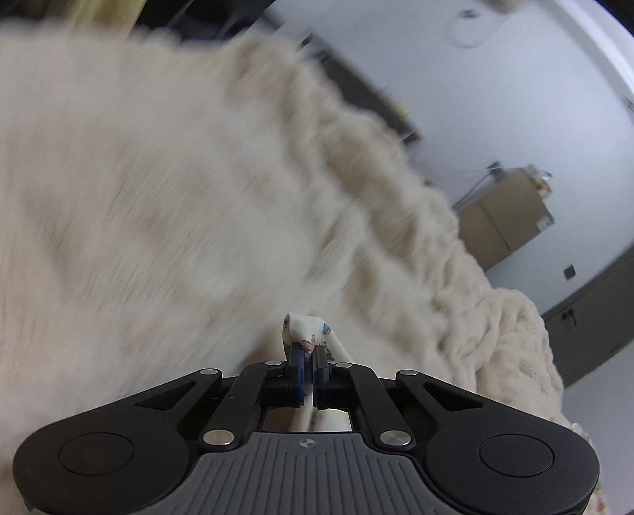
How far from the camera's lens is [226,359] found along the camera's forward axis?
0.175 meters

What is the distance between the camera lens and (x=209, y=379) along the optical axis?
0.296ft

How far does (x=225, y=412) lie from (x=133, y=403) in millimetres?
29

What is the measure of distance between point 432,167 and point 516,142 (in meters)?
0.687

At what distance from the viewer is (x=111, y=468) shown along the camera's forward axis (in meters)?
0.043

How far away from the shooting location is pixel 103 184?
168mm

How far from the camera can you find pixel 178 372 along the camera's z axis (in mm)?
148

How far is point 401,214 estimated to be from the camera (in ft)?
1.651

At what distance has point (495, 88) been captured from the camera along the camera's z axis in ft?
4.747

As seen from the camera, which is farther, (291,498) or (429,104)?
(429,104)

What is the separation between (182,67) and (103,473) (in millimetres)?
507

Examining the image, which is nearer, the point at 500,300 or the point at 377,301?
the point at 377,301

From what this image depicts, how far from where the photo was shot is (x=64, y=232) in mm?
134

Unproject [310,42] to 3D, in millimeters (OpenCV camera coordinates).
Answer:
(25, -1676, 1558)

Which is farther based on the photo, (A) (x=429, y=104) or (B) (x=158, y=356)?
(A) (x=429, y=104)

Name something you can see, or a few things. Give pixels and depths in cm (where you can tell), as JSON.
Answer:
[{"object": "blanket", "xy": [159, 198], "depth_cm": 20.5}, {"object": "printed garment", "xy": [305, 329]}]

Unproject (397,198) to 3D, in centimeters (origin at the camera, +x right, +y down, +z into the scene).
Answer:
(16.1, -15.4, 50.2)

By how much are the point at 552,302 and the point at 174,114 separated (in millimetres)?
2578
